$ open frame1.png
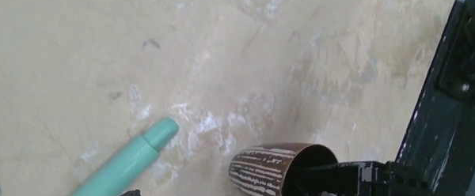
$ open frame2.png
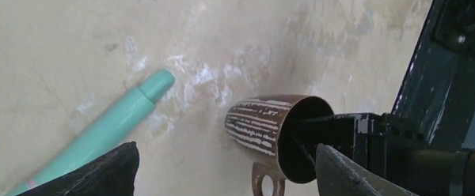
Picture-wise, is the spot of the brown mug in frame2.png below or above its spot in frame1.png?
above
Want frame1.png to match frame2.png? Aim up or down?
down
